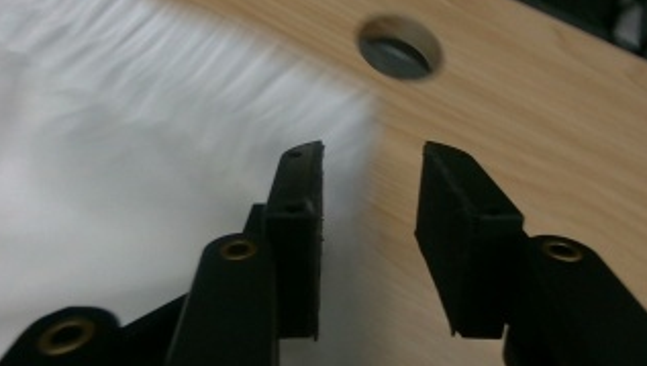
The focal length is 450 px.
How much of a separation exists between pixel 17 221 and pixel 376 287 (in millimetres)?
133

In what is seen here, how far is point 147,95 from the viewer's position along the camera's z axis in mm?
194

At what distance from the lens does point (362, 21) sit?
0.24 meters

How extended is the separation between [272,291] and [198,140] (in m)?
0.14

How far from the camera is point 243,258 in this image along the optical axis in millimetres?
70

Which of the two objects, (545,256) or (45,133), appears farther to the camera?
(45,133)

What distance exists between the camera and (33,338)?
0.192 ft

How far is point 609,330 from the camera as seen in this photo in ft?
0.18

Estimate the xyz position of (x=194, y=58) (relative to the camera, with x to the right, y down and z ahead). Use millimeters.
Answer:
(-61, -59, 209)

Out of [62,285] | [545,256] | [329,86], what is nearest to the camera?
[545,256]

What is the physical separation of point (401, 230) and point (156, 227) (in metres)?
0.10

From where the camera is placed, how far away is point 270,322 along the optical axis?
0.188 ft

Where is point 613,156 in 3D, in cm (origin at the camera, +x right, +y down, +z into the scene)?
(15.2, -1.4, 23.0)

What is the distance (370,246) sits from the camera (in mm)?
181

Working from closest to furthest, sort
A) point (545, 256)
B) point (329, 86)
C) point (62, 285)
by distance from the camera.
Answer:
point (545, 256)
point (62, 285)
point (329, 86)

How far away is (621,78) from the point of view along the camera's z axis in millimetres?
262

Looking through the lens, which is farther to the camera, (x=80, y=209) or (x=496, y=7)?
(x=496, y=7)

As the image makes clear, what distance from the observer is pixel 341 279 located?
173 mm

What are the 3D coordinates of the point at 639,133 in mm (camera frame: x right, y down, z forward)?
(176, -27, 242)

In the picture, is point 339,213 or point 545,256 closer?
point 545,256

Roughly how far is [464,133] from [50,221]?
0.598 feet

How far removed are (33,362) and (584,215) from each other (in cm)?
22.1
